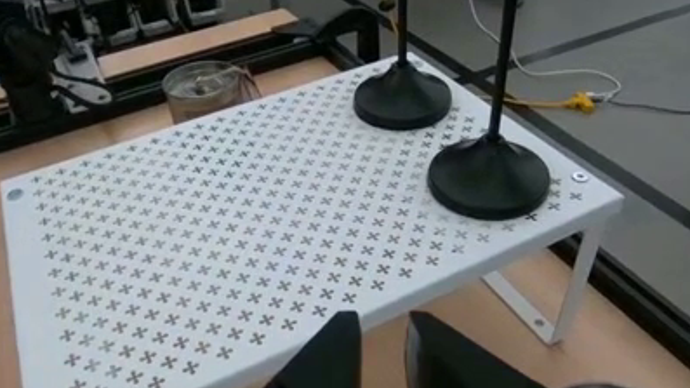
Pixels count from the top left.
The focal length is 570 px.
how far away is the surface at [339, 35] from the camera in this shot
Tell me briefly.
That's 78 centimeters.
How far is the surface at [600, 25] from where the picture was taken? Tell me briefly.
The camera is 274 centimeters from the surface at [600, 25].
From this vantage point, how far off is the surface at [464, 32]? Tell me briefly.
That's 276 centimeters.
